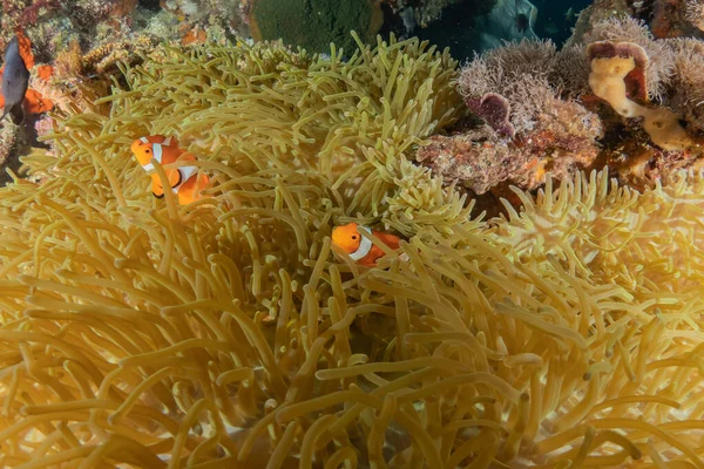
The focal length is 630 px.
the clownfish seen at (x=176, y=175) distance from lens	620 millimeters
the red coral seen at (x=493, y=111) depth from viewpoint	671 millimeters
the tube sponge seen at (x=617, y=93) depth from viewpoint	650 millimeters
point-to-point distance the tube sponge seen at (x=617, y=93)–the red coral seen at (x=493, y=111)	127 millimeters
